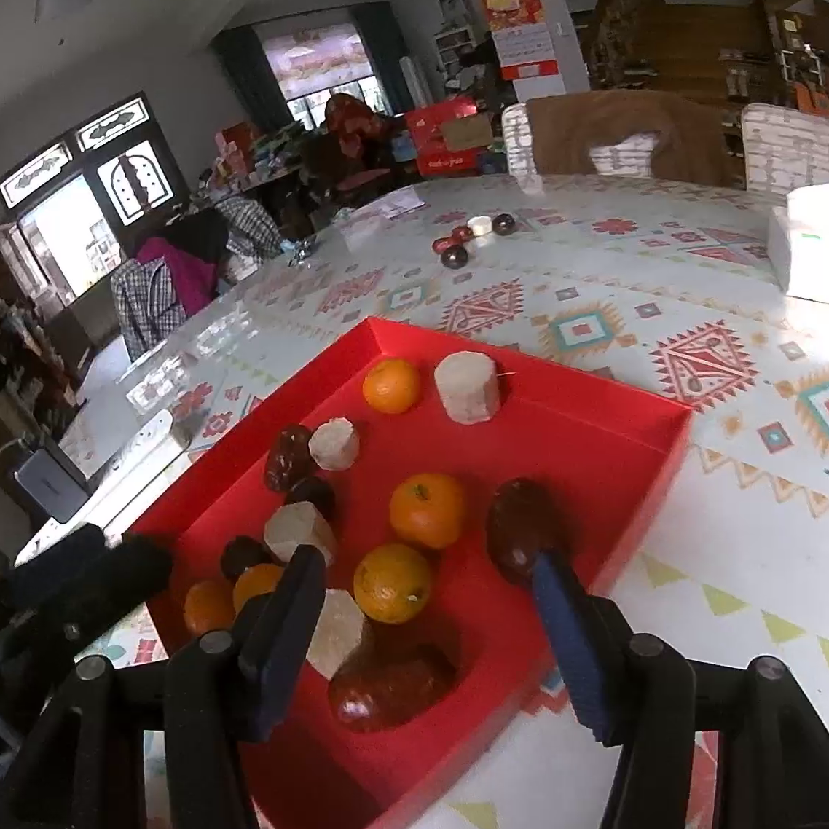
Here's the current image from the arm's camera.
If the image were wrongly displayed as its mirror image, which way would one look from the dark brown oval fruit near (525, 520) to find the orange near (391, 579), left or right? right
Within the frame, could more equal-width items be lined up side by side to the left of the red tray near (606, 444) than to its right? yes
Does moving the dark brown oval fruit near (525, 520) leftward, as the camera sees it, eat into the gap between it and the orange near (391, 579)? yes
